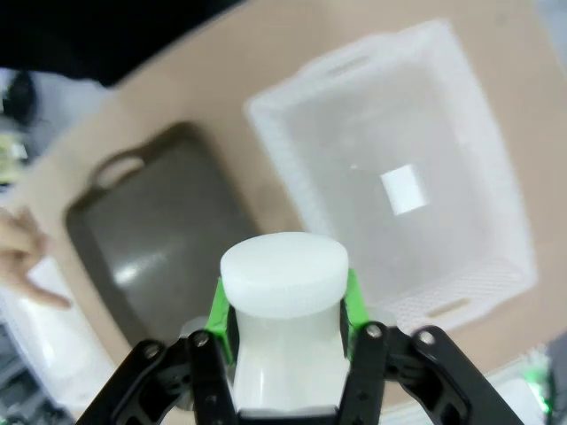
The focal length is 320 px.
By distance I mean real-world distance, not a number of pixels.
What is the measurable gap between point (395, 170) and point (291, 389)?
0.28 meters

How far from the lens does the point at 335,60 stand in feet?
0.88

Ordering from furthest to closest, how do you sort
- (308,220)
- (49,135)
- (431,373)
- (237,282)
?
(49,135) > (308,220) > (237,282) > (431,373)

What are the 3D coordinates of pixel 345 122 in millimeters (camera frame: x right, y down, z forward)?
(68, -111, 345)

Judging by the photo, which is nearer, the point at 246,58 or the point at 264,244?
the point at 264,244

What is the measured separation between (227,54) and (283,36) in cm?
7.2

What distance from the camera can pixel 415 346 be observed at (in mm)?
96

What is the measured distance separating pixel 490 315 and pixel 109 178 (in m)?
0.56

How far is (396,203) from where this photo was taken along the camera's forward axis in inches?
13.99

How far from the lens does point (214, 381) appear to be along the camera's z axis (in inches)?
3.47

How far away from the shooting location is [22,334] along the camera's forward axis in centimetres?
47.8

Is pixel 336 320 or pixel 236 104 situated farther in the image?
pixel 236 104

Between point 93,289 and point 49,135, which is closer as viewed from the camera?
point 93,289

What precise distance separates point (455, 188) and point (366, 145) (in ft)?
0.39

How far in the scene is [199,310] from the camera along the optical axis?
434 mm

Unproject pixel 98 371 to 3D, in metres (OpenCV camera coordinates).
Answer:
(-0.346, 0.280, 0.482)

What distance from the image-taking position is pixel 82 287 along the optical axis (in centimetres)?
47.4

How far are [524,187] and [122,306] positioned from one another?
594 mm

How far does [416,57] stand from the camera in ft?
1.01

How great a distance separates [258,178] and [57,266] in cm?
41.3

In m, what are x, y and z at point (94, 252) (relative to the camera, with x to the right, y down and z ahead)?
(-0.297, 0.049, 0.439)

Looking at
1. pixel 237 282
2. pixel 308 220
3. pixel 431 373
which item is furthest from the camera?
pixel 308 220

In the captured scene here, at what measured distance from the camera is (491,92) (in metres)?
0.30
